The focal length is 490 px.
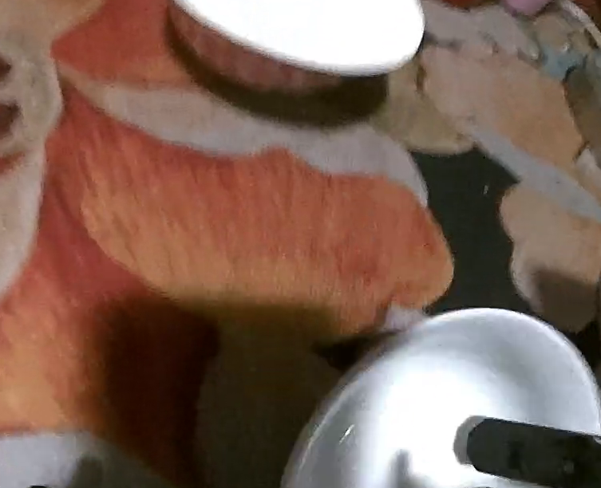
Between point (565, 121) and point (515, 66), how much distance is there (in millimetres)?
53

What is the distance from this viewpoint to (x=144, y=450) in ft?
0.447

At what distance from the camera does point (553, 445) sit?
0.412 feet

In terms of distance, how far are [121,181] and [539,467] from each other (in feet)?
0.555

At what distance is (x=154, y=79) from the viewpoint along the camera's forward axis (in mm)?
192

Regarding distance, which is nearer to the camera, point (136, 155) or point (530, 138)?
point (136, 155)

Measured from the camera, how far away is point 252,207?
0.184 metres

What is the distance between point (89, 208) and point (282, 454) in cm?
10.8

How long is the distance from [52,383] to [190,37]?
13.1 centimetres

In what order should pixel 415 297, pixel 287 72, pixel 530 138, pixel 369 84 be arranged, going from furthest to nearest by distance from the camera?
pixel 530 138, pixel 369 84, pixel 415 297, pixel 287 72

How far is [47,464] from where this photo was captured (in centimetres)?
12.3

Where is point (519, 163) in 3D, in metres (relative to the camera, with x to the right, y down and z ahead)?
(0.128, -0.053, 0.268)

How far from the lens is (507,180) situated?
0.839 feet

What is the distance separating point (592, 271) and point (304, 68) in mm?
215

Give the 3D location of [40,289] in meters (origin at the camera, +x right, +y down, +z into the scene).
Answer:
(-0.084, 0.011, 0.143)

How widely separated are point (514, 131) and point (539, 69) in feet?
0.342

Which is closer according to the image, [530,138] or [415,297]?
[415,297]

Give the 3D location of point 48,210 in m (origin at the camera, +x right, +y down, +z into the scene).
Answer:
(-0.086, -0.015, 0.154)

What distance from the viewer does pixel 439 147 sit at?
0.791 feet

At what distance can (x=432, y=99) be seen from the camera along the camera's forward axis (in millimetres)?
256

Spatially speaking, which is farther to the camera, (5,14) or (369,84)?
(369,84)

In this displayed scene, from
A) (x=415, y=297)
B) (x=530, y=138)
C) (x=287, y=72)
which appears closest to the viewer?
(x=287, y=72)

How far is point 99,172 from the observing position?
0.167 m
